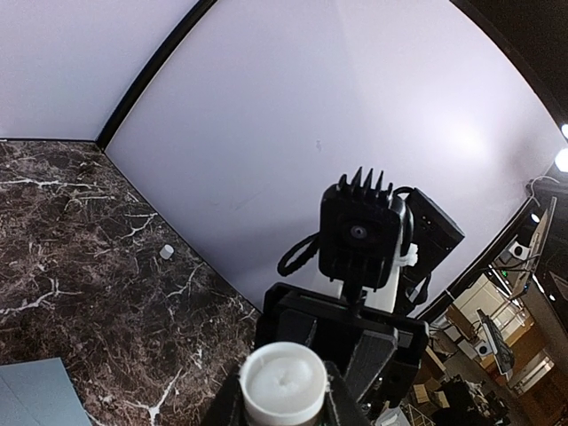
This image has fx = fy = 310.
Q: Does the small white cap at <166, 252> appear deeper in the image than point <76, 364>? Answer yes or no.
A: yes
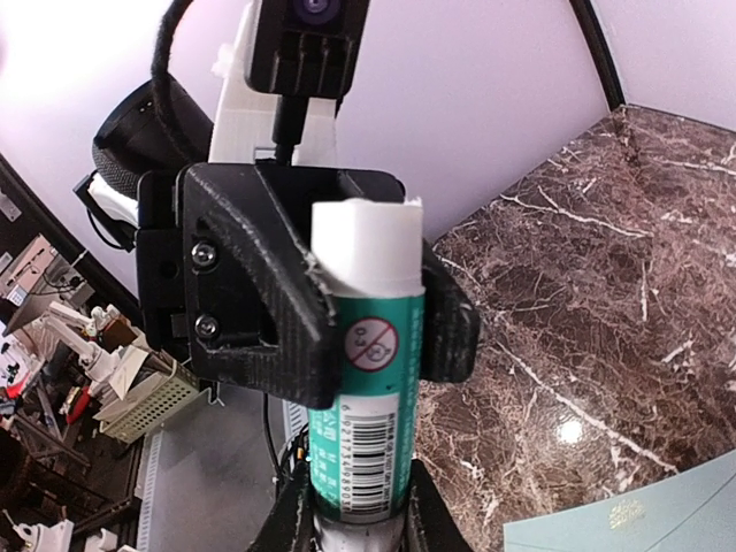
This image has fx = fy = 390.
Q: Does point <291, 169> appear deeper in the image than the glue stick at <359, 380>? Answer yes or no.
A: yes
